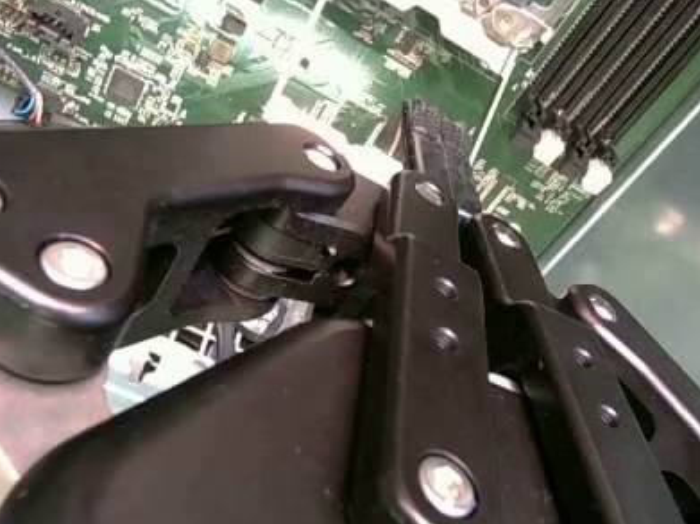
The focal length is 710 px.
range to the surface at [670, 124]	0.239 m.
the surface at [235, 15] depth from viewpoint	0.230 m.
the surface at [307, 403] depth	0.078 m.
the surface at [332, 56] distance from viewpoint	0.236 m.
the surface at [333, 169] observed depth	0.121 m.
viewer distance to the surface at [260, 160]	0.110 m.
